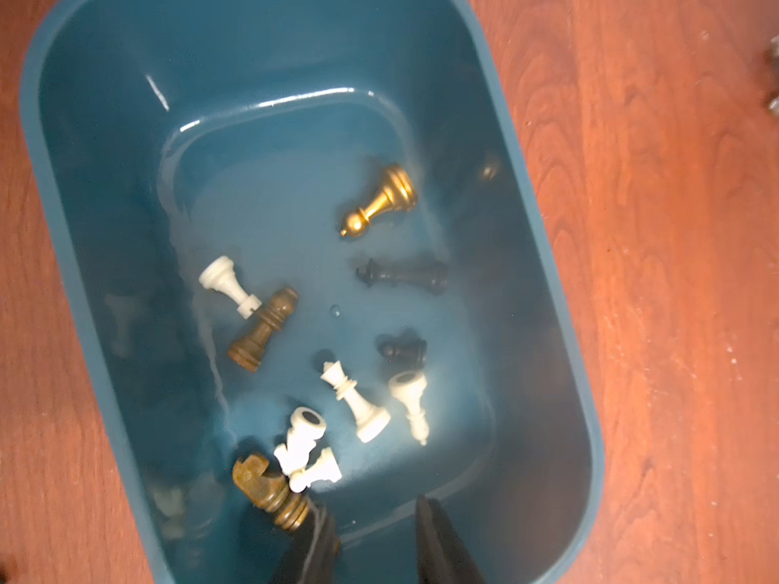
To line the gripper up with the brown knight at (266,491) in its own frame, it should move 5.3 centimeters left and 5.5 centimeters down.
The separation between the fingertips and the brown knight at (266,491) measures 9.0 centimeters.
